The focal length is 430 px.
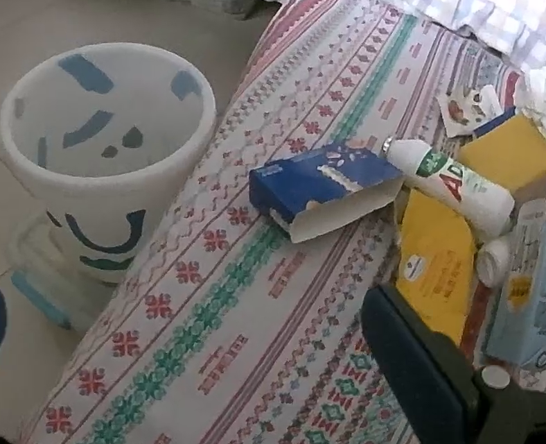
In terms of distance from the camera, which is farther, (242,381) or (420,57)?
(420,57)

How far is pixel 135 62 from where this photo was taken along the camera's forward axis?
1.261 ft

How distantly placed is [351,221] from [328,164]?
0.139 feet

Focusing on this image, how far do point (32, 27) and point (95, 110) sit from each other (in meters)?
0.651

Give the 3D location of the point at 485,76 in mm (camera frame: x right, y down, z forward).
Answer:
(281, -171, 477)

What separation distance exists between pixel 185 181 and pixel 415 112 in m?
0.237

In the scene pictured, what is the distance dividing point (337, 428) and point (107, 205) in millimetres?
225

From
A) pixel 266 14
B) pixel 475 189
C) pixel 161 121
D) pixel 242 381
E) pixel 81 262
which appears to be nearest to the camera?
pixel 242 381

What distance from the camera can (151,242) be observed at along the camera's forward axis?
10.43 inches

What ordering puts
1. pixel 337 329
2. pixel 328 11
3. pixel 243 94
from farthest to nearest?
pixel 328 11 → pixel 243 94 → pixel 337 329

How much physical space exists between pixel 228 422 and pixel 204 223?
124mm

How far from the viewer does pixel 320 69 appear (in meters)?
0.398

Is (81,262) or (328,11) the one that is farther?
(328,11)

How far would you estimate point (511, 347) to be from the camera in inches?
9.29

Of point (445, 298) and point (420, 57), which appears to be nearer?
point (445, 298)

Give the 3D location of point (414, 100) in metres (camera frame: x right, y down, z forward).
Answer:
(0.148, -0.117, 0.407)

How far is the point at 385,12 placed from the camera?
0.498 m

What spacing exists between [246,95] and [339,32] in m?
0.173

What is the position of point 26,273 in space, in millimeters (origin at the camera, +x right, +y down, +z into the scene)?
(-261, 63, 404)

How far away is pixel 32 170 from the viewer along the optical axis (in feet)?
0.884

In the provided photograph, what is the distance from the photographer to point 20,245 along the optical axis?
0.416 meters

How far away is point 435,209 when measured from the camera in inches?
11.63

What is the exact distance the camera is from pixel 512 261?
10.30 inches
